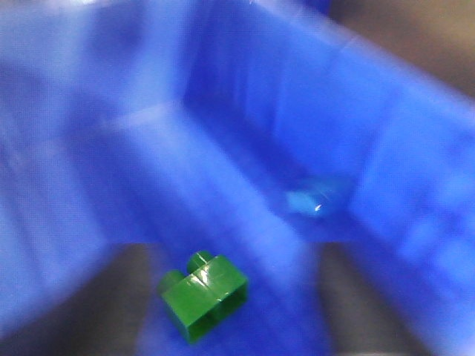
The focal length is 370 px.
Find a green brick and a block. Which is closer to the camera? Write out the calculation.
Green brick: pixel (204, 293), depth ≈ 27.6 cm
Block: pixel (315, 201), depth ≈ 36.5 cm
Depths: 27.6 < 36.5
Answer: green brick
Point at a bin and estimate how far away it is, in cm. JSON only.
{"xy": [386, 142], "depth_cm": 30.8}
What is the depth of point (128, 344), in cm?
8.9
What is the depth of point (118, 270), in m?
0.097
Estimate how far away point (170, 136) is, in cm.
46.8
